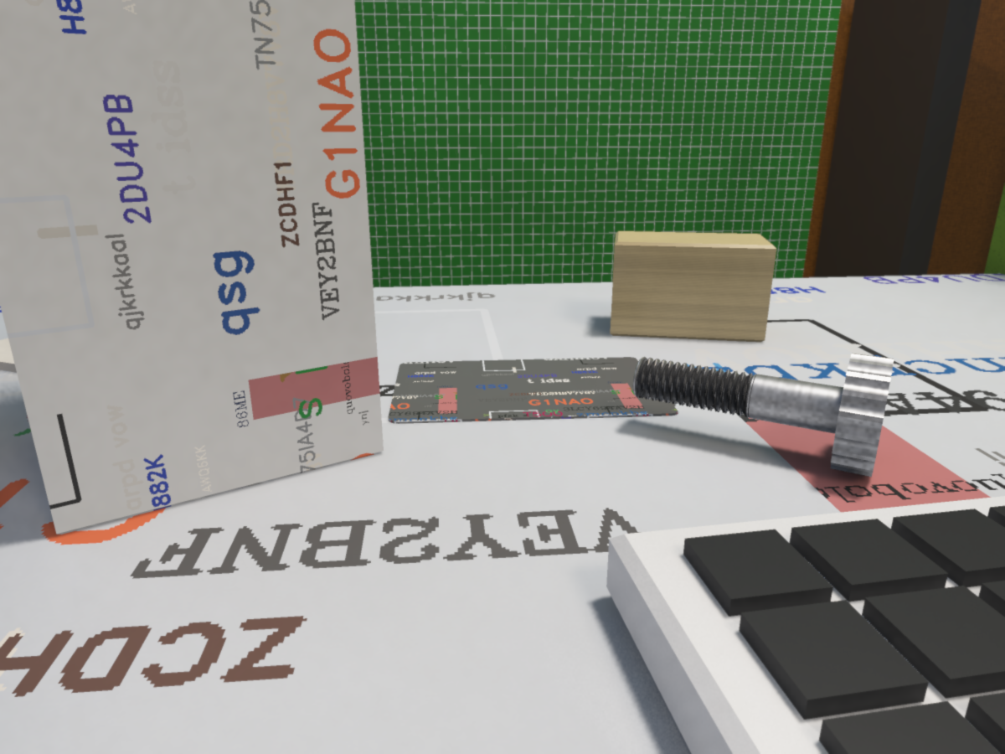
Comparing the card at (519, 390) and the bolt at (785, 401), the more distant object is the card.
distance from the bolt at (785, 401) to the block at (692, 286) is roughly 109 mm
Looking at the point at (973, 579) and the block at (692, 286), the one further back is the block at (692, 286).
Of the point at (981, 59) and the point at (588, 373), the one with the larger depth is the point at (981, 59).
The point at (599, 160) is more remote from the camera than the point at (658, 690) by 505 mm.
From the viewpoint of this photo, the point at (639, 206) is 628 mm away.
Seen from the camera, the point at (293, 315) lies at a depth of 161 mm.
